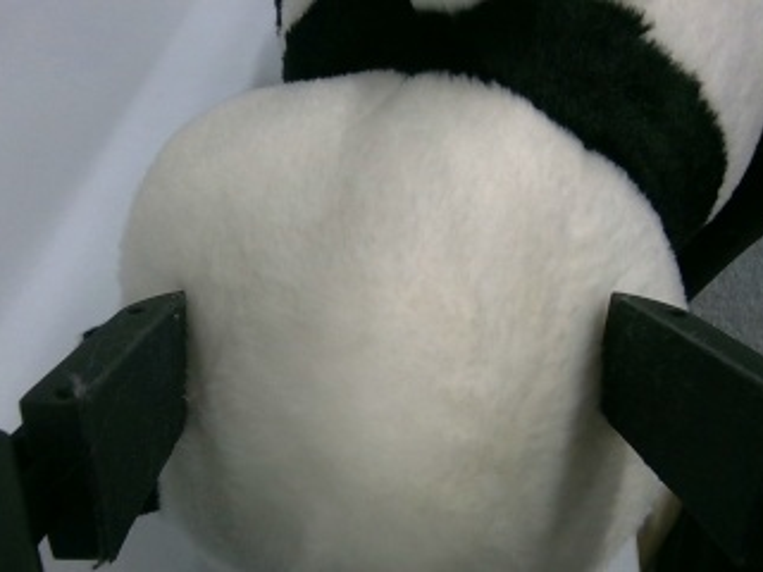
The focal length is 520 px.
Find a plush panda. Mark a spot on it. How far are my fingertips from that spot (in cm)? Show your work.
Where the fingertips would meet: at (397, 315), depth ≈ 11.2 cm
Plush panda: at (401, 218), depth ≈ 9.1 cm
Ahead = object depth − fingertip depth = 9.1 − 11.2 = -2.1 cm
Right of the fingertips ≈ -0.1 cm
Down from the fingertips ≈ -1.9 cm
Total distance = √(ahead² + right² + down²) = √((-2.1)² + (-0.1)² + (-1.9)²) = 2.8 cm
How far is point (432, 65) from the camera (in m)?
0.112
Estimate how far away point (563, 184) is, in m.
0.092
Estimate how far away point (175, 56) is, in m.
0.243
